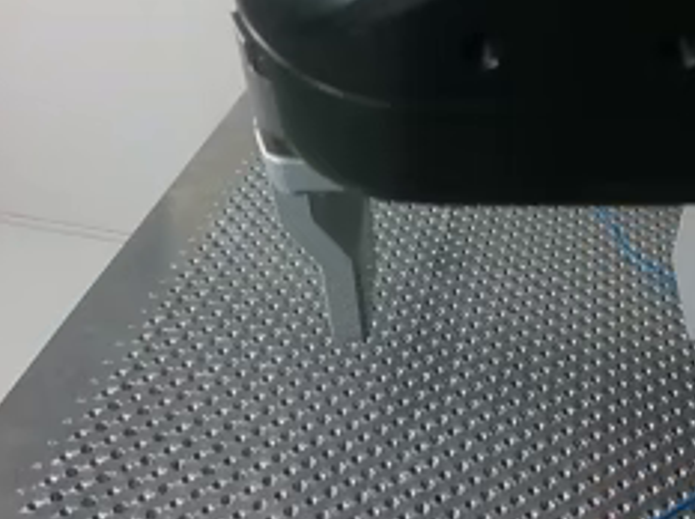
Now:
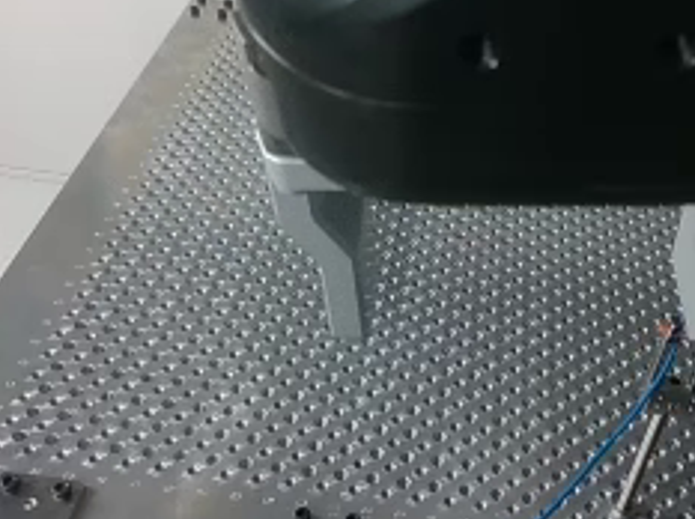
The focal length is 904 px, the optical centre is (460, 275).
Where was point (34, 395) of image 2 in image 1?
[75, 455]
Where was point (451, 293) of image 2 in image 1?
[502, 368]
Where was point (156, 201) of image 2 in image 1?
[212, 264]
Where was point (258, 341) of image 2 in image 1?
[302, 409]
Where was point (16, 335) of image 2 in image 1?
[63, 393]
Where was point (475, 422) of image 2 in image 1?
[521, 505]
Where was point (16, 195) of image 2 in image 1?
[82, 254]
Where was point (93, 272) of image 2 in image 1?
[145, 333]
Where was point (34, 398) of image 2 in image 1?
[75, 458]
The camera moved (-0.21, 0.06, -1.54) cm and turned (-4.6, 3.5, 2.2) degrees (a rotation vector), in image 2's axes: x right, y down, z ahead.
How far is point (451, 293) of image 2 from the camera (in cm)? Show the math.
Match in image 1: (502, 368)
Lens distortion: small
With the camera's turn undone = (502, 368) rotated by (4.6, -3.5, -2.2) degrees = (449, 294)
Disparity in x = 449 − 451 = -2 px, too small to triangulate
Depth by eye ≈ 71.5 cm
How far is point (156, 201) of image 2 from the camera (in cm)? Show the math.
Match in image 1: (212, 264)
Lens distortion: small
With the camera's turn undone = (212, 264) rotated by (4.6, -3.5, -2.2) degrees = (149, 201)
Disparity in x = 149 − 156 = -7 px, too small to triangulate
Depth by eye ≈ 75.8 cm
